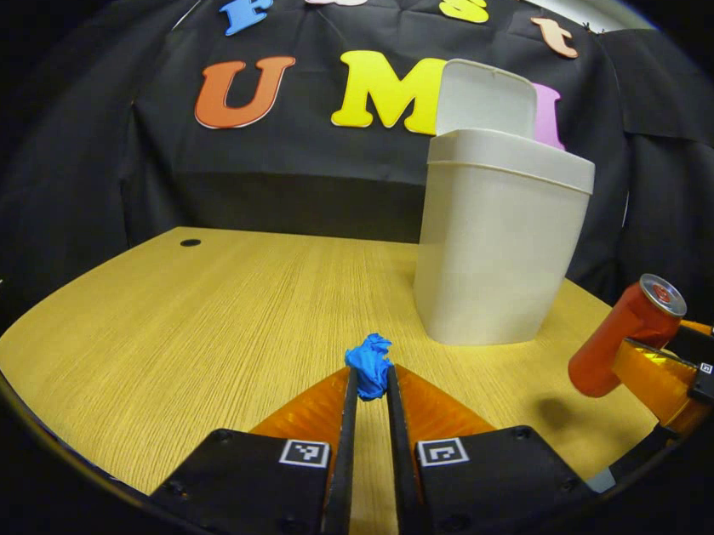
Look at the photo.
Q: Ranking the surface at (314, 433) and the crumpled paper seen at (368, 363) by distance from the camera, which comes out farther?
(1) the crumpled paper seen at (368, 363)
(2) the surface at (314, 433)
A: (1) the crumpled paper seen at (368, 363)
Q: From where this photo was taken, how far away is the surface at (265, 295)?
(1) 0.692 m
(2) 0.362 m
(3) 1.325 m
A: (2) 0.362 m
Q: What is the depth value of the surface at (579, 230)?
(1) 0.230 m
(2) 0.458 m
A: (1) 0.230 m
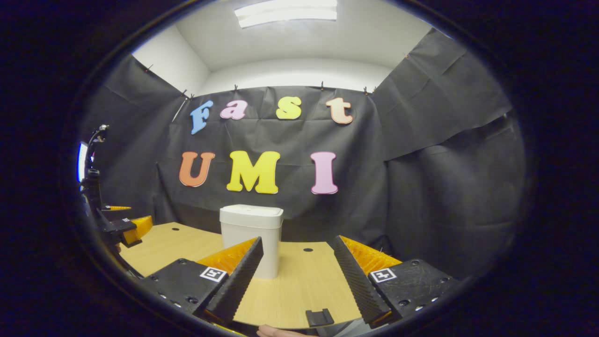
Q: From where this photo was taken, how far away is the surface at (277, 141)?
(1) 0.226 m
(2) 1.025 m
(3) 0.481 m
(4) 2.183 m
A: (2) 1.025 m
Q: What is the depth value of the surface at (398, 184)?
(1) 0.761 m
(2) 1.503 m
A: (1) 0.761 m
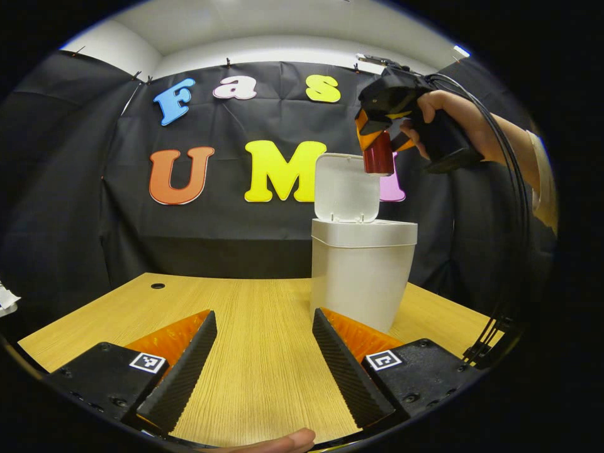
Q: From where this photo was taken, how far away is the bin seen at (363, 277)?
(1) 0.312 m
(2) 0.148 m
(3) 0.070 m
(4) 0.658 m
A: (1) 0.312 m
Q: What is the depth value of the light wooden table seen at (257, 353)?
(1) 0.283 m
(2) 0.143 m
A: (1) 0.283 m
